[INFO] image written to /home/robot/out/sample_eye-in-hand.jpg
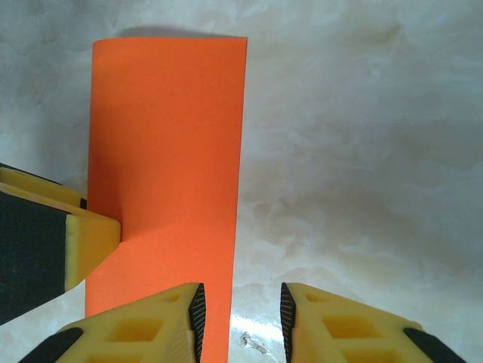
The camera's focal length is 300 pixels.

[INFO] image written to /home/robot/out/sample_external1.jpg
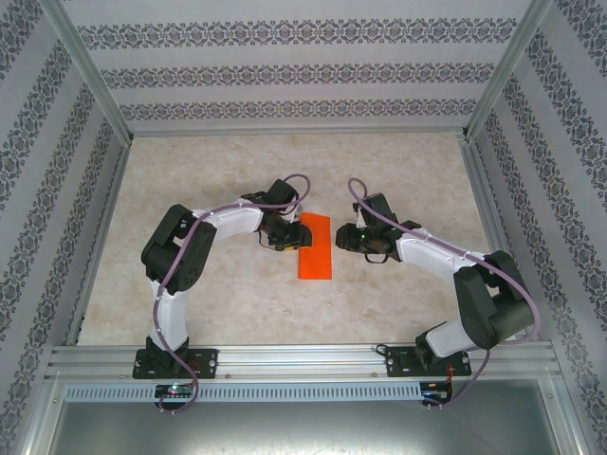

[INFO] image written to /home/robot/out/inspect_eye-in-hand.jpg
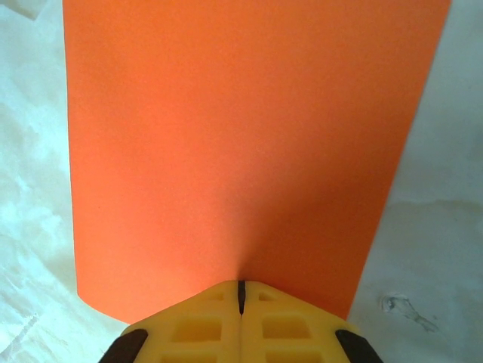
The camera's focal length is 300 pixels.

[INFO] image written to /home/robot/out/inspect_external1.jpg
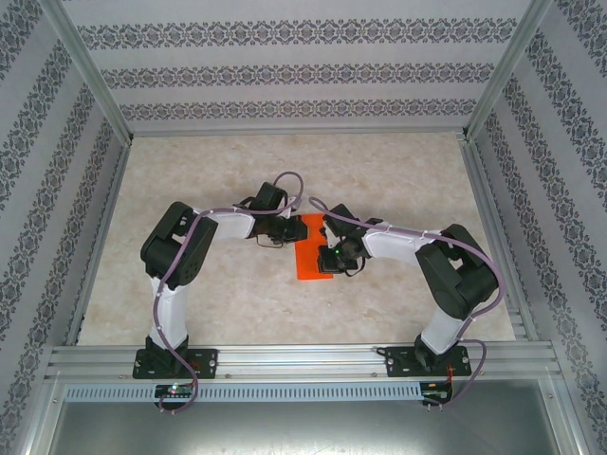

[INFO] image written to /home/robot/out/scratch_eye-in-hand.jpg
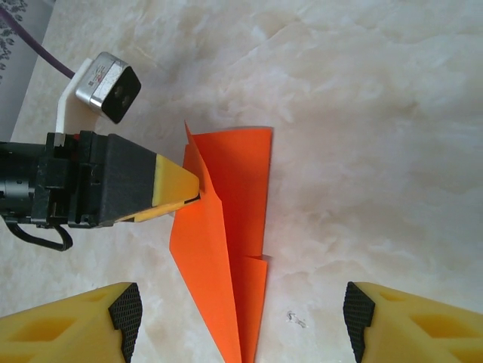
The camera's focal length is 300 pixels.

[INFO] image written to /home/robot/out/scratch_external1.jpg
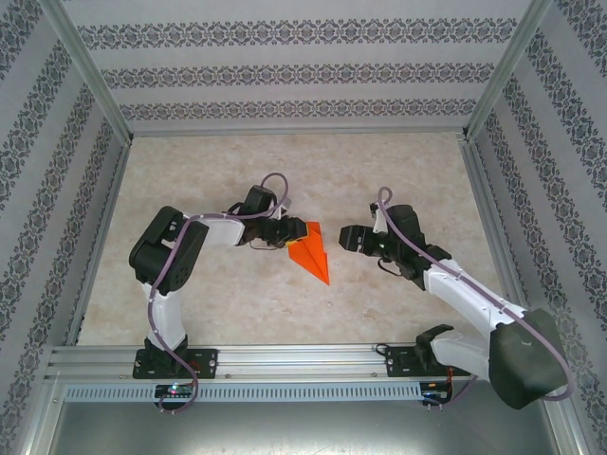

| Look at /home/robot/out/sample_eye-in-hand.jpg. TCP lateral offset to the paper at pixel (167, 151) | 40 millimeters left. |
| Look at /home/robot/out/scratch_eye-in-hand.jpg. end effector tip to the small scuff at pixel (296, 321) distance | 120 millimeters. |
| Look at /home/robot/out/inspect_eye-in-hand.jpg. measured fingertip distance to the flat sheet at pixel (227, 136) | 50 millimeters. |
